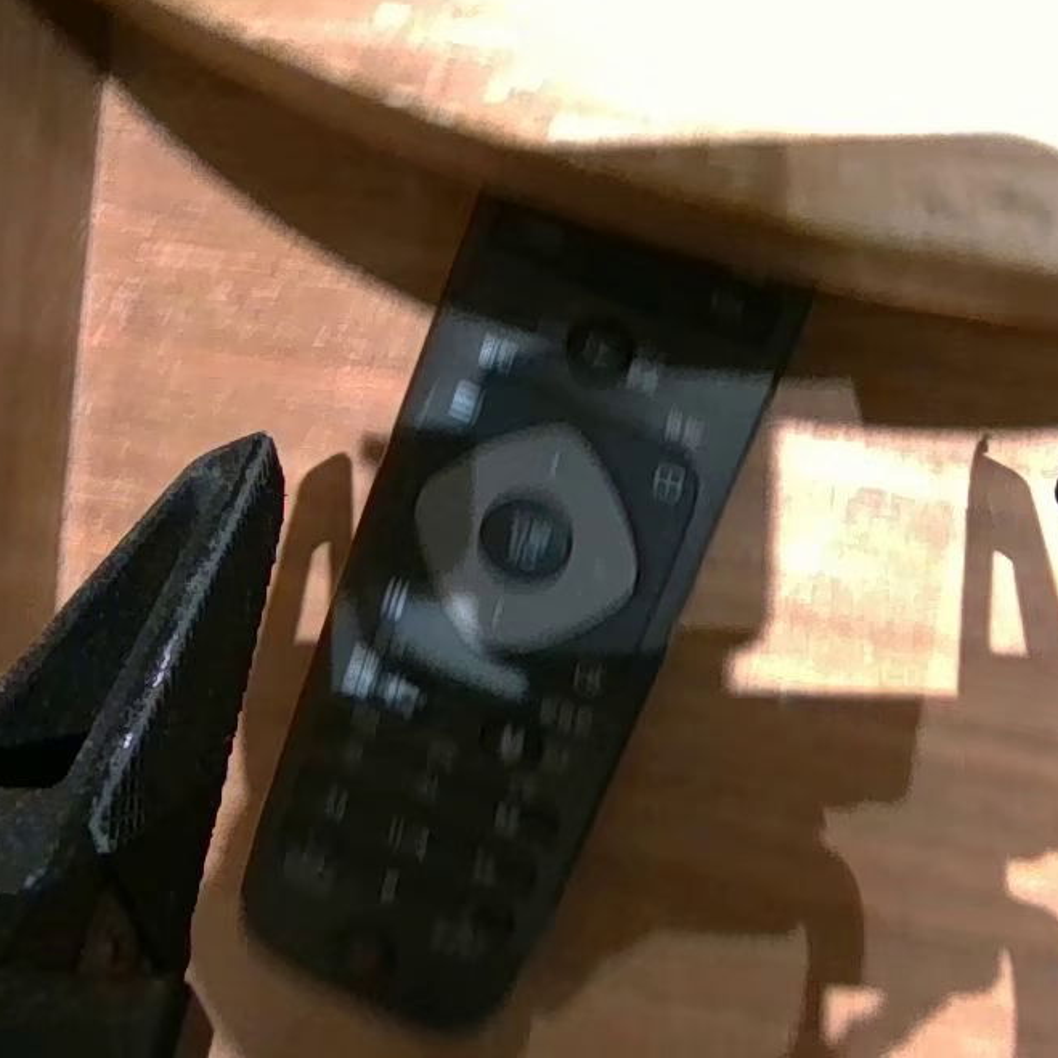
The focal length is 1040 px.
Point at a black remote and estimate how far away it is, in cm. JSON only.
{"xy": [609, 349], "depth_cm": 15.8}
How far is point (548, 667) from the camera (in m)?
0.161
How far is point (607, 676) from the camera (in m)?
0.160
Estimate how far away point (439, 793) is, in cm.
16.4
